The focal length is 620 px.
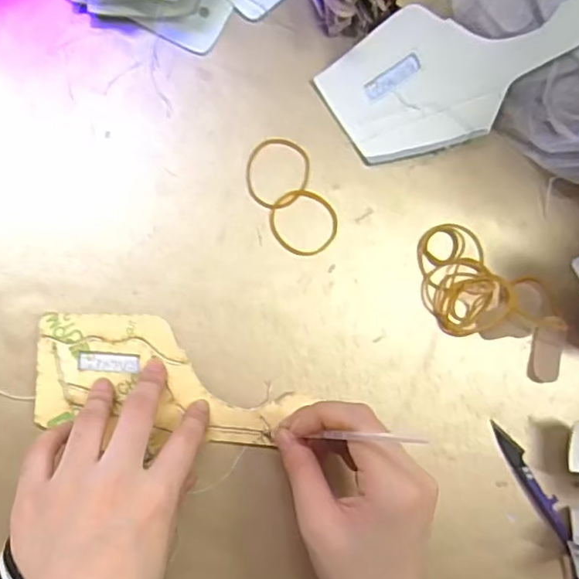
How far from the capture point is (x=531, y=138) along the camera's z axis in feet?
1.399

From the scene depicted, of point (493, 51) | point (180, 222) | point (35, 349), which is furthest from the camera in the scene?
point (493, 51)

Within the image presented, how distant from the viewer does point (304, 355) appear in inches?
14.90

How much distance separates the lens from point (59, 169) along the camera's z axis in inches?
13.94

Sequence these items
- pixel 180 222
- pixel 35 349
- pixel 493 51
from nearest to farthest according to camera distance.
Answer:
pixel 35 349, pixel 180 222, pixel 493 51

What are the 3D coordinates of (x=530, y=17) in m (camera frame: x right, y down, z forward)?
(0.140, -0.159, 0.405)

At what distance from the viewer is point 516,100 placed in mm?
418

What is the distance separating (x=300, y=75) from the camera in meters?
0.401

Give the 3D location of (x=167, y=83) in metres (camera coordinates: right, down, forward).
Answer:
(-0.074, -0.121, 0.376)

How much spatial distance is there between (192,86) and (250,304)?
0.135 meters

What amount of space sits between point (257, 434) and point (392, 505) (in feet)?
0.323

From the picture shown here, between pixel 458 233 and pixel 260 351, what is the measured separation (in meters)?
0.151

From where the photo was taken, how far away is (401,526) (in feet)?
0.960

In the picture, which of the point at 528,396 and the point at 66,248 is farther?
the point at 528,396

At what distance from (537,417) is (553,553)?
3.48 inches

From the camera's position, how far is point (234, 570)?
35.4 centimetres

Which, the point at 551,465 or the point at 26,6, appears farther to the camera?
the point at 551,465

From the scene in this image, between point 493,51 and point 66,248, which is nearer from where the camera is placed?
point 66,248

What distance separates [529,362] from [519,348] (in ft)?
0.040

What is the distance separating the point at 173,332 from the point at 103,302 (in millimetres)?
44

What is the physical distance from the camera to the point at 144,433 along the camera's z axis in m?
0.297

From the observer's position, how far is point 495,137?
42.8cm

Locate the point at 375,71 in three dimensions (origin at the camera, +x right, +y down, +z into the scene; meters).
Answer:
(0.050, -0.132, 0.404)
